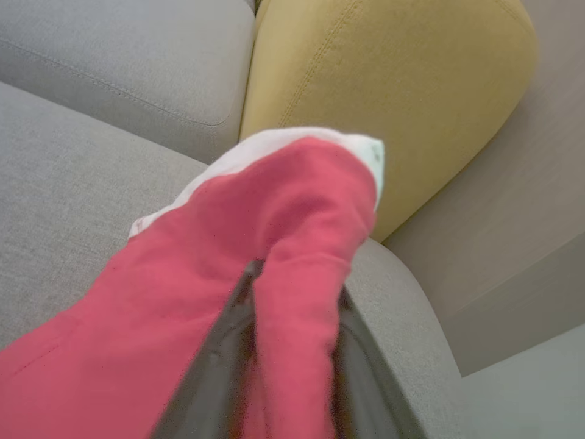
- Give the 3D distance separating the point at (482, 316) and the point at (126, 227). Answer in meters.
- About 0.476 meters
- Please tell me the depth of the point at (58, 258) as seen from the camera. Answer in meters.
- About 0.176 meters
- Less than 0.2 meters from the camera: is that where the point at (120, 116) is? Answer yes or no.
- No
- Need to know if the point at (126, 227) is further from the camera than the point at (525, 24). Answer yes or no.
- No
